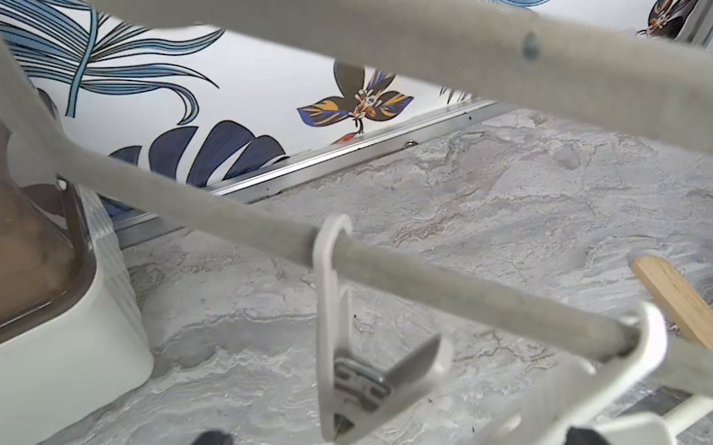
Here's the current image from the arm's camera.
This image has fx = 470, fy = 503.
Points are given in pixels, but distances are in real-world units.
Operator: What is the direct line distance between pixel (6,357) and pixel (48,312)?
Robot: 3.1 centimetres
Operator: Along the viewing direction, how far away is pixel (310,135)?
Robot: 51.6 centimetres
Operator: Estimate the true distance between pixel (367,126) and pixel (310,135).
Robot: 6.6 centimetres
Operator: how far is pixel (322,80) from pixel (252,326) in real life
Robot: 22.9 centimetres
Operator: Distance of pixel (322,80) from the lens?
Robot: 47.2 centimetres
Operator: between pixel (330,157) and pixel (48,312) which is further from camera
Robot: pixel (330,157)
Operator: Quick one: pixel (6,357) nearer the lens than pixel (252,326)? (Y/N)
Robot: Y
